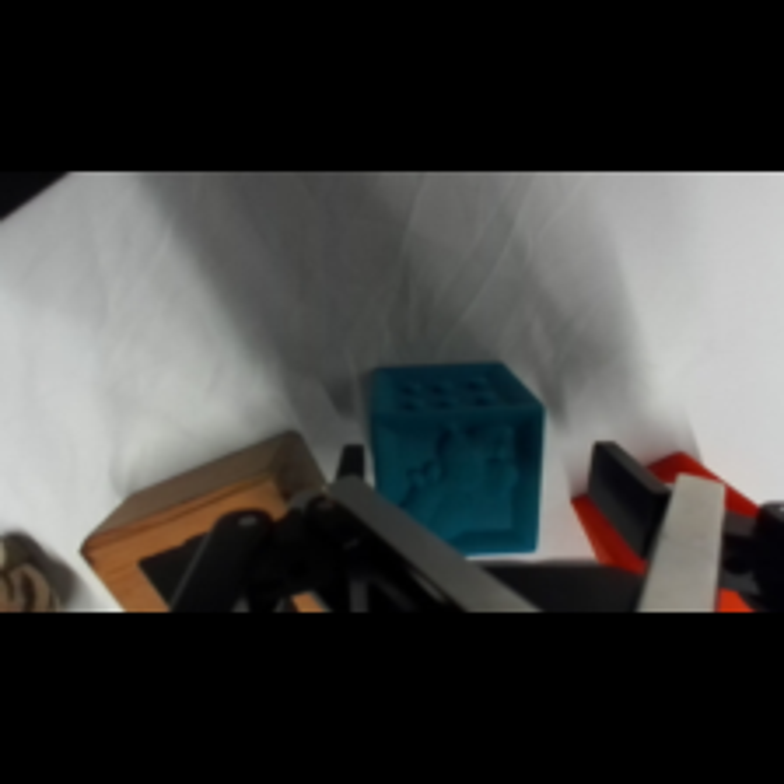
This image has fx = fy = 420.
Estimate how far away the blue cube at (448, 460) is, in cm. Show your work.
Physical span ≈ 5.3 cm
Endpoints: (376, 460), (540, 460)
Apparent span = 540 - 376 = 164 px
Distance from the camera = focal length × physical span / apparent span = 420 × 5.3 / 164 = 13.6 cm
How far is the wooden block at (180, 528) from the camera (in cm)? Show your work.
Physical span ≈ 9.1 cm
Endpoints: (109, 585), (296, 437)
Apparent span = √((296 - 109)² + (585 - 437)²) = 238 px
Distance from the camera = focal length × physical span / apparent span = 420 × 9.1 / 238 = 16.1 cm
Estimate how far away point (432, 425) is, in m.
0.133
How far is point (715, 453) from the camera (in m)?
0.188
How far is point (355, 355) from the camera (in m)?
0.173
